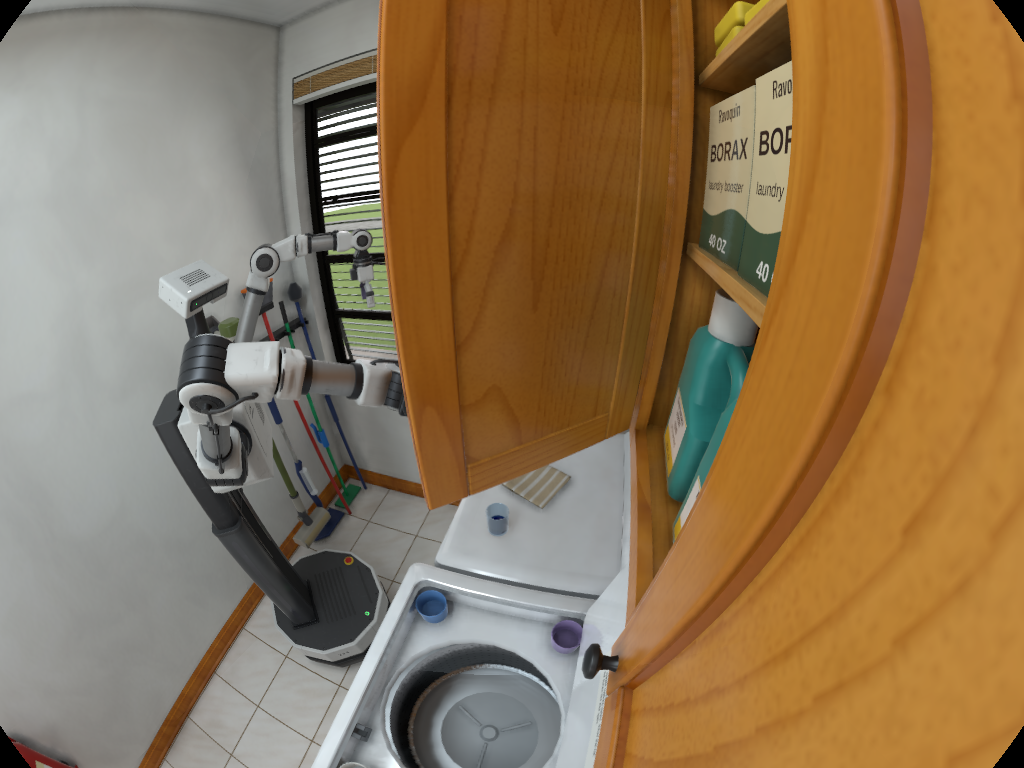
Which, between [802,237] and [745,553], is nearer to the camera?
[802,237]

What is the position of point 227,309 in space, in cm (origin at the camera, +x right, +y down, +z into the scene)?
(-123.0, -32.2, 125.3)

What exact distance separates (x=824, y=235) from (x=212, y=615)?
2.189 meters

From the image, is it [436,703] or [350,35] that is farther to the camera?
[350,35]

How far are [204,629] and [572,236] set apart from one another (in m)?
2.136

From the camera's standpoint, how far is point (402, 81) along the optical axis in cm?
20.2

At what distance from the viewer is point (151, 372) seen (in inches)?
35.90

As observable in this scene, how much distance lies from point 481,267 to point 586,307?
0.458 feet

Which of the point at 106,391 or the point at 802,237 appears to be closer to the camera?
the point at 802,237

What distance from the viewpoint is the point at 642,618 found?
208 mm

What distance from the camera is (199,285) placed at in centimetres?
61.3

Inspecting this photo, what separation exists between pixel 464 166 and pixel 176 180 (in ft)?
4.812

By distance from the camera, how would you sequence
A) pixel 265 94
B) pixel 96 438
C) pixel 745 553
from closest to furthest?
pixel 745 553 → pixel 96 438 → pixel 265 94

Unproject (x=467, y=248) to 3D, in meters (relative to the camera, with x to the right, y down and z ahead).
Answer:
(-0.038, -0.116, 0.301)

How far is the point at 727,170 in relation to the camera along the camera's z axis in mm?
287

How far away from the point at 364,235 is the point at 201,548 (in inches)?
60.00

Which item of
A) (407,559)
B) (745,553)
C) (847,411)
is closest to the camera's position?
(847,411)

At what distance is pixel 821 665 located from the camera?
0.051 metres

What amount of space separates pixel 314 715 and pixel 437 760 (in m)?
0.788

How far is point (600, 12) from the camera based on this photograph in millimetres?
230

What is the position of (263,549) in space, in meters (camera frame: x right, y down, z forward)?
(-0.858, 0.572, 0.992)

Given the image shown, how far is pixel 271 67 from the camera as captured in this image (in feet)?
3.332

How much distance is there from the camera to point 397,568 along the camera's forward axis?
1755mm
